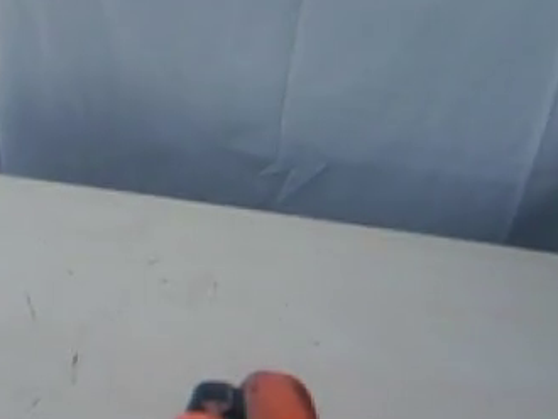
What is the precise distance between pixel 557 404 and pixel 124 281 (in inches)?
12.44

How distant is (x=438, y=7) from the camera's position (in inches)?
25.47

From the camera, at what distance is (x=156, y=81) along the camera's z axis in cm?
69.7

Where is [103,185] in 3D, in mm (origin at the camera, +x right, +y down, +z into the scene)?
(-163, -23, 771)

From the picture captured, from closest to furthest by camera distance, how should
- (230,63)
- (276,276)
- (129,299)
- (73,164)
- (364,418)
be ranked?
(364,418) → (129,299) → (276,276) → (230,63) → (73,164)

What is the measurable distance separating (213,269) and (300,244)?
7.9 cm

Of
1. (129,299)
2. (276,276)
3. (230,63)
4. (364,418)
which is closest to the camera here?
(364,418)

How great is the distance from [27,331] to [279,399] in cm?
47.7

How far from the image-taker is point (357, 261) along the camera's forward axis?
0.665m

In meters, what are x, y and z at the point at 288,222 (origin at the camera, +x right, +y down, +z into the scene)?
(0.008, 0.011, 0.690)

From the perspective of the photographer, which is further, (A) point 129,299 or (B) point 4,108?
(B) point 4,108

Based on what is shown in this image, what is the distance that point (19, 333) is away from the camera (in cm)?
55.0

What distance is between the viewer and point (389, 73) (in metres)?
0.685

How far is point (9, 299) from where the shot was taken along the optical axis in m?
0.570

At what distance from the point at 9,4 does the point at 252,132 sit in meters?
0.224

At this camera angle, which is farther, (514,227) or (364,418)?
(514,227)

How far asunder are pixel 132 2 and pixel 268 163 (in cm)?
18.5

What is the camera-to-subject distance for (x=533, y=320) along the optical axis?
647mm

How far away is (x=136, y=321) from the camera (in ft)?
1.890

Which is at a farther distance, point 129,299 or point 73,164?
point 73,164

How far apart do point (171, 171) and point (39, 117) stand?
125 mm

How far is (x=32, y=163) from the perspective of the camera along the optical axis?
75.8 centimetres

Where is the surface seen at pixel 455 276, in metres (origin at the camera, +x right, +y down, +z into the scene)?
(0.141, 0.053, 0.670)
